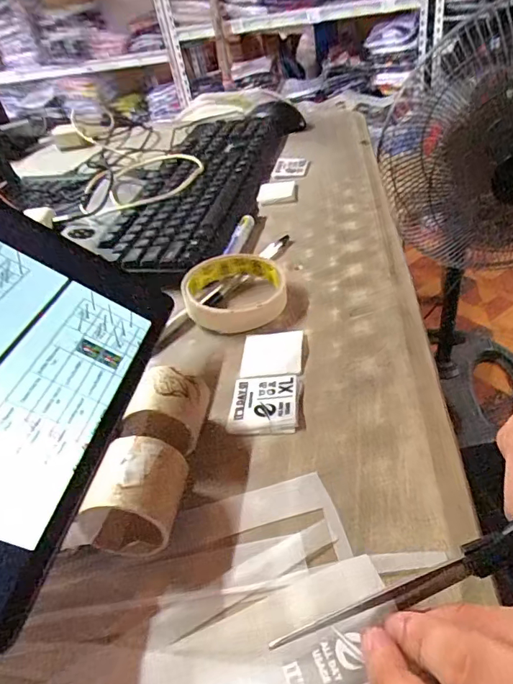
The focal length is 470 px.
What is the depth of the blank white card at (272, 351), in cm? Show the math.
Opposite edges: (241, 356), (306, 353)
Real span ≈ 4.8 cm
Span in the image = √((306 - 241)² + (356 - 353)²) = 65 px
Depth = focal length · real span / span in the image = 470 · 4.8 / 65 = 34.7 cm
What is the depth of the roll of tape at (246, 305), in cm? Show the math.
Opposite edges: (181, 294), (287, 294)
Real span ≈ 9.0 cm
Span in the image = 287 - 181 = 106 px
Depth = focal length · real span / span in the image = 470 · 9.0 / 106 = 39.9 cm
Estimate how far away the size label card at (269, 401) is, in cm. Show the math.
Opposite edges: (230, 406), (301, 406)
Real span ≈ 4.7 cm
Span in the image = 301 - 230 = 71 px
Depth = focal length · real span / span in the image = 470 · 4.7 / 71 = 31.1 cm
